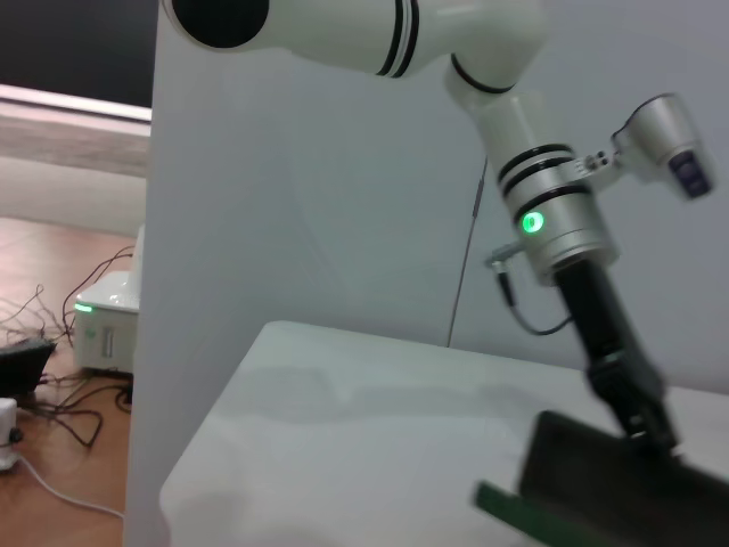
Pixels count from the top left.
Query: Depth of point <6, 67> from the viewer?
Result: I'd estimate 477.6cm.
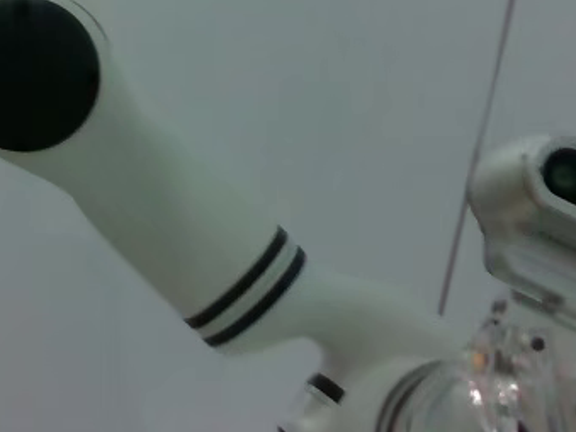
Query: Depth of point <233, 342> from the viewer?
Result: I'd estimate 45.8cm.
